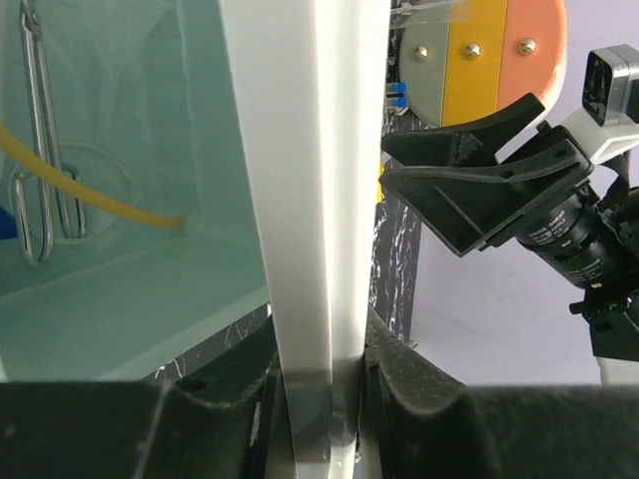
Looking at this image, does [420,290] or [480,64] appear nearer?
[480,64]

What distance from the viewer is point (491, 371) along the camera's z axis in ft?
3.069

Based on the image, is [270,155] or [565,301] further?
[565,301]

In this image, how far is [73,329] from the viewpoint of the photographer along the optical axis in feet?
0.718

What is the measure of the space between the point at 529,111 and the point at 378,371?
1.001 feet

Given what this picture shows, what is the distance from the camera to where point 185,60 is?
1.043 ft

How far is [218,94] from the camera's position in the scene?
0.312 metres

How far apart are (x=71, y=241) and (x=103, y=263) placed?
0.081 feet

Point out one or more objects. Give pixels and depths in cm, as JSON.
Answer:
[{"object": "box", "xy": [117, 299], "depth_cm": 24.6}, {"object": "amber rubber tube", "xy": [17, 150], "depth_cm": 25.3}]

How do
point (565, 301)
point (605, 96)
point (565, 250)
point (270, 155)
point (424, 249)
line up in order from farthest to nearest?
point (424, 249) > point (565, 301) > point (565, 250) > point (605, 96) > point (270, 155)

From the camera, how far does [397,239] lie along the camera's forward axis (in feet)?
2.738

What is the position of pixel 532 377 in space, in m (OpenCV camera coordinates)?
(0.452, 0.293, 0.892)

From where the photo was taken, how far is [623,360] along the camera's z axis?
0.354 metres

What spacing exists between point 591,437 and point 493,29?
697 millimetres

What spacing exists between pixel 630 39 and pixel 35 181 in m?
0.948

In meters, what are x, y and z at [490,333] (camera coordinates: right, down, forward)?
(0.374, 0.206, 0.926)

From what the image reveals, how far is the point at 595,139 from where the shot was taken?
0.276 m

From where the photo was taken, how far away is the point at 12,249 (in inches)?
10.54
